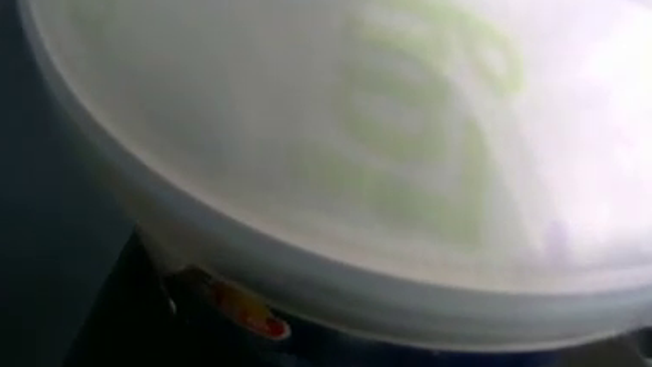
What's the depth of the point at <62, 319> in this frame in cm? Digits only. -> 22.0
how far away is the point at <19, 318> from the camera in this shot
In cm, please. Digits only. -> 21.8
For this image, is the point at <67, 234> less than 55 cm away from the camera? Yes or no? -> Yes.
What's the depth to the point at <60, 201> in cm? Digits only. -> 24.4
In this photo, does the point at <24, 264> lie less than 18 cm from the point the shot was taken from? Yes or no? -> No.
